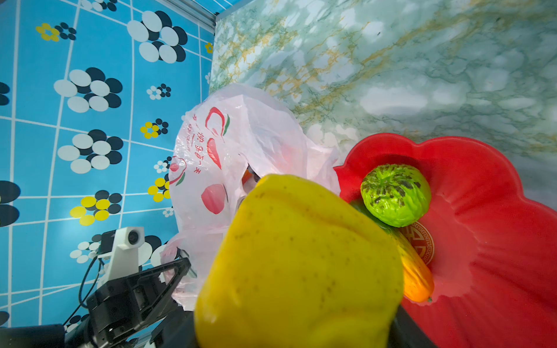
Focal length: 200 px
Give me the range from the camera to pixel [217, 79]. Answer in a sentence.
The z-distance from the camera to pixel [217, 79] is 59.6cm.
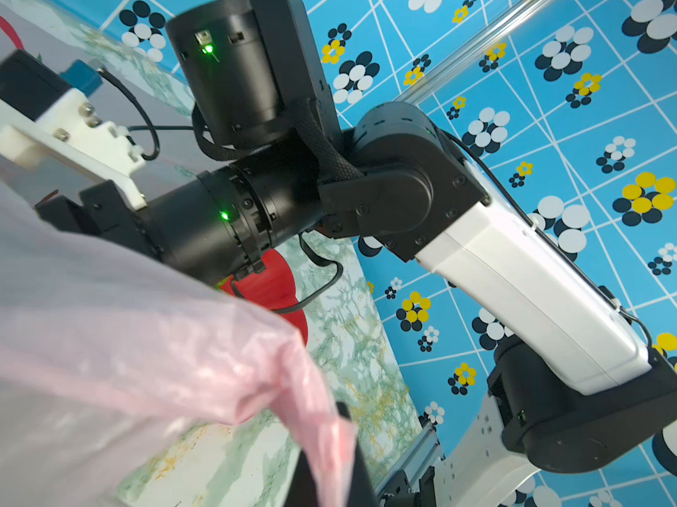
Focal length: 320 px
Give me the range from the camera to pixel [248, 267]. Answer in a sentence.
The z-distance from the camera to pixel [248, 267] is 18.5cm.
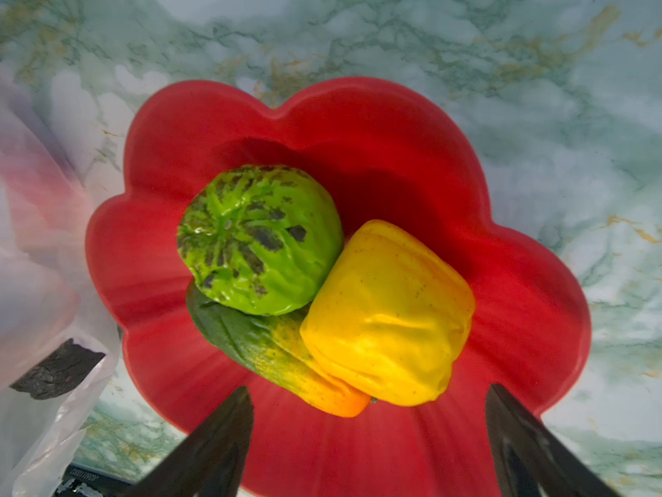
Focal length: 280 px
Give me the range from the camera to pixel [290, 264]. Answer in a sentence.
The z-distance from the camera to pixel [290, 264] is 10.7cm.
